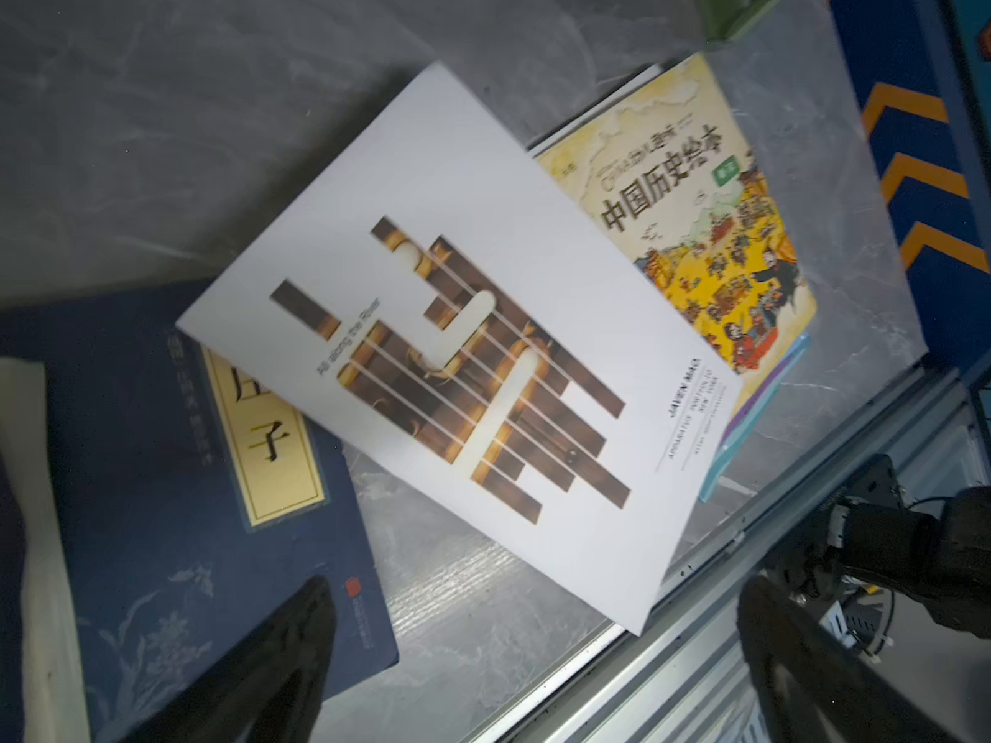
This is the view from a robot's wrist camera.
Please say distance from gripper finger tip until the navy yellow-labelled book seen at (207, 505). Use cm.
16.4 centimetres.
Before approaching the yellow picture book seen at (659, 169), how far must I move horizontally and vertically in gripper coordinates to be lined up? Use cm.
Right by 9.3 centimetres, up by 6.7 centimetres.
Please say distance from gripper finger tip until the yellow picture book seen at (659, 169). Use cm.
31.5 centimetres.
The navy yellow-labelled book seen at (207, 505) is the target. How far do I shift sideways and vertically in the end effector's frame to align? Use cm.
Left by 14.2 centimetres, down by 4.3 centimetres.
